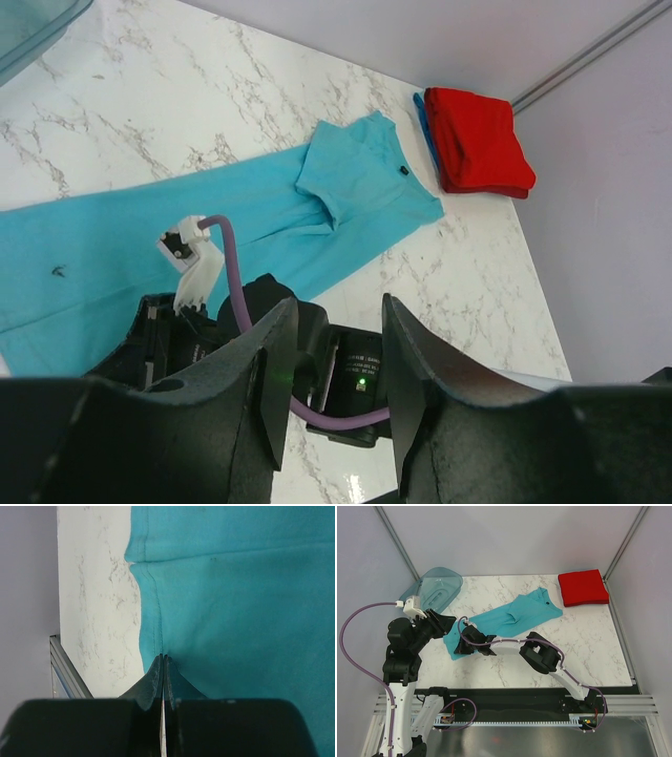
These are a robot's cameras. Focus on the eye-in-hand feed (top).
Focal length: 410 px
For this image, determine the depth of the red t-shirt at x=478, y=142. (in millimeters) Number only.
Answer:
748
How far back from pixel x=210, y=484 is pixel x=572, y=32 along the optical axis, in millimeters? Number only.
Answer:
734
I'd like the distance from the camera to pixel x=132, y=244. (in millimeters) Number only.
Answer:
438
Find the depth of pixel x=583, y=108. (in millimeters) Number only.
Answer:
869
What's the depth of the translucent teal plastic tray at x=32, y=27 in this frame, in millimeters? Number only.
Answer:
402
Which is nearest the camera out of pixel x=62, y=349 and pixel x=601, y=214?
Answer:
pixel x=62, y=349
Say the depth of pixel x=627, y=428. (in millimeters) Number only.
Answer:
31
